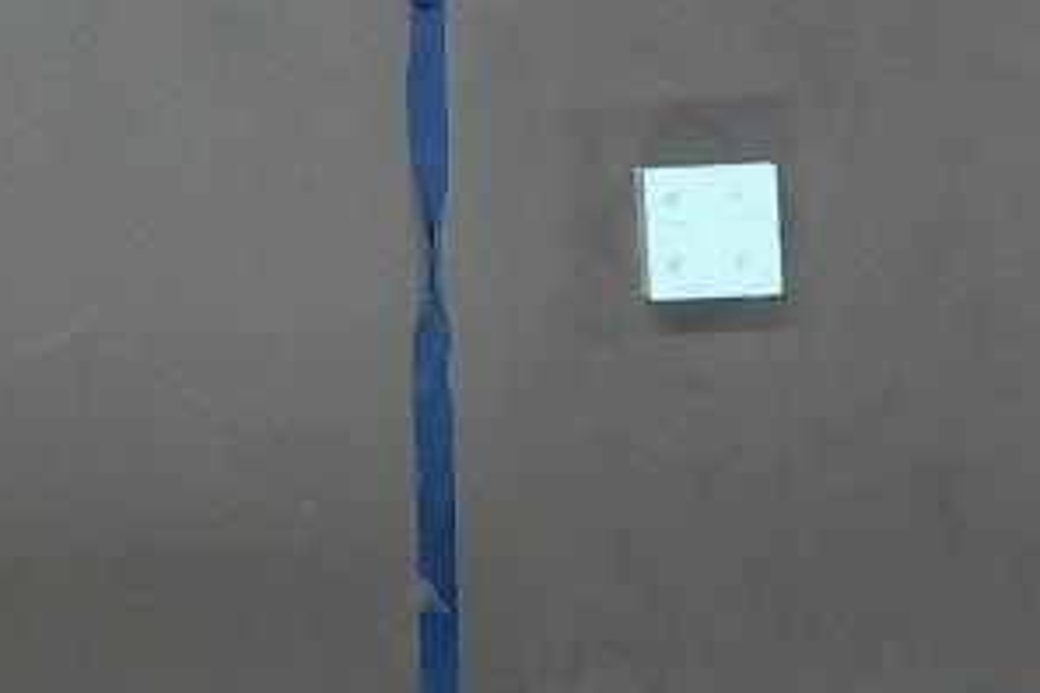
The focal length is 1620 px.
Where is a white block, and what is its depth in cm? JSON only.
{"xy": [709, 215], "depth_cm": 39.5}
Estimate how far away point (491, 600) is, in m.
0.42
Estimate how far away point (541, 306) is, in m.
0.41
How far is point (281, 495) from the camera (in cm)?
42.0
